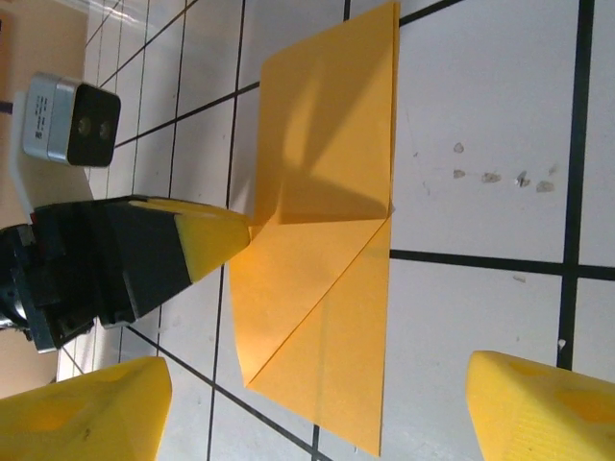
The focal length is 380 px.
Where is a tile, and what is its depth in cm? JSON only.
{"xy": [485, 103], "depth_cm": 13.4}
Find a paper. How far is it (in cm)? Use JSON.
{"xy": [310, 276], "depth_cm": 19.4}
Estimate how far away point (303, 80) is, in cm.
20.8
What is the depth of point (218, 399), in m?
0.25
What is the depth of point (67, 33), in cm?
68.2
